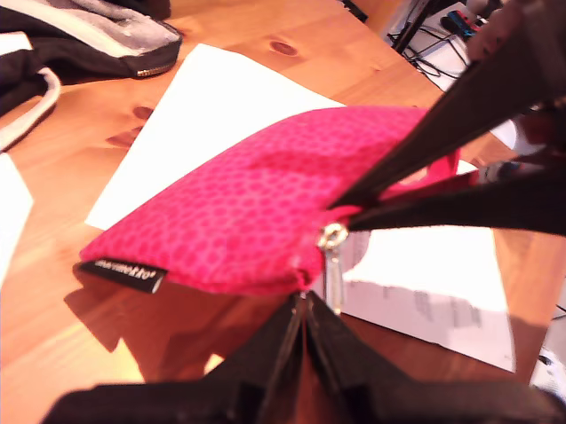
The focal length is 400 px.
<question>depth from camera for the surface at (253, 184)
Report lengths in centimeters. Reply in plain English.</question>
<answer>The distance from the camera to the surface at (253, 184) is 16.8 centimeters.</answer>
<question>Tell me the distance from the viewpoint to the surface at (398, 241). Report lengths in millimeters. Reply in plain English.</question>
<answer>The camera is separated from the surface at (398, 241) by 314 millimeters.</answer>
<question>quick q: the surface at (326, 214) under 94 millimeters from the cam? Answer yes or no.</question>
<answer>No</answer>
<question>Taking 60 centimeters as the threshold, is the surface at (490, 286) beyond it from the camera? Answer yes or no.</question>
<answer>No</answer>
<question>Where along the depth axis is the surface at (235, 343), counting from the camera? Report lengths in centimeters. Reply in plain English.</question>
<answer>The surface at (235, 343) sits 22.5 centimeters from the camera.</answer>
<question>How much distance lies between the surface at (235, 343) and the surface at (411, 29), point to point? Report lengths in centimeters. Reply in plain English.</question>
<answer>The 3D distance between the surface at (235, 343) and the surface at (411, 29) comes to 103.2 centimeters.</answer>
